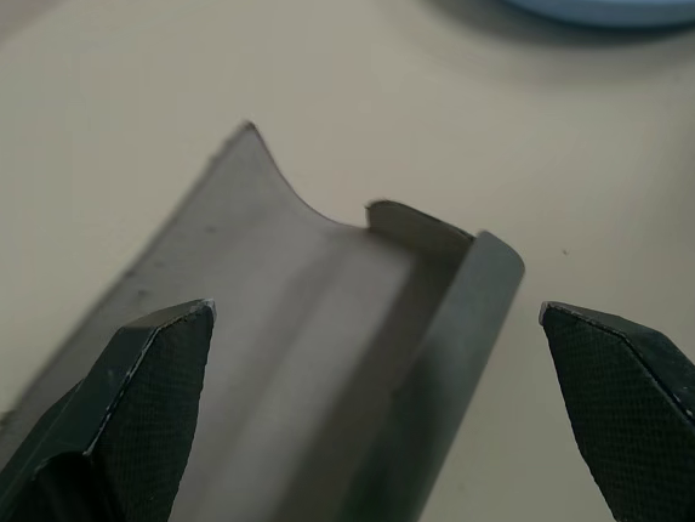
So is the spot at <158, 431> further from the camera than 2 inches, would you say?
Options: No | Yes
Yes
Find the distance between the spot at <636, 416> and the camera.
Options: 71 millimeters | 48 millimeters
71 millimeters
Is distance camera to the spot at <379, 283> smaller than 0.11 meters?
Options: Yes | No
No
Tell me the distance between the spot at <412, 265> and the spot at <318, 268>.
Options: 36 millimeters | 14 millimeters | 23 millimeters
36 millimeters
